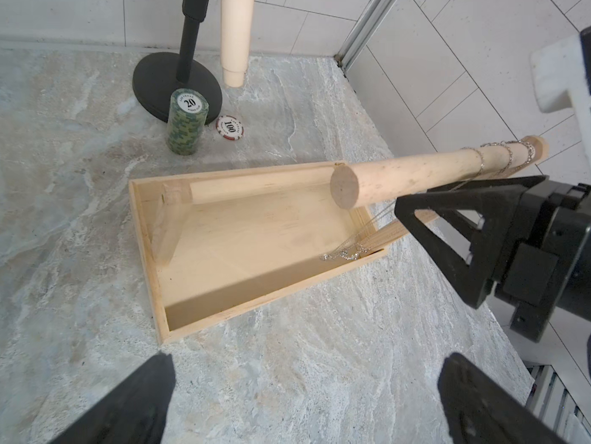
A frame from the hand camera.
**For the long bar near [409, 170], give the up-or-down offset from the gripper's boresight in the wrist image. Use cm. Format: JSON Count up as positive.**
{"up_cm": 2.9}

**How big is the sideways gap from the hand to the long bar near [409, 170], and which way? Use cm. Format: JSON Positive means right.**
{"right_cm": 5.9}

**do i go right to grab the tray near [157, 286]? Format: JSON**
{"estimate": false}

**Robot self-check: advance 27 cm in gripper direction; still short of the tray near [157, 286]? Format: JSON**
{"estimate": false}

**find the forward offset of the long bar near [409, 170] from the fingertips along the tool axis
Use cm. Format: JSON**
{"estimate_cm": 9.1}

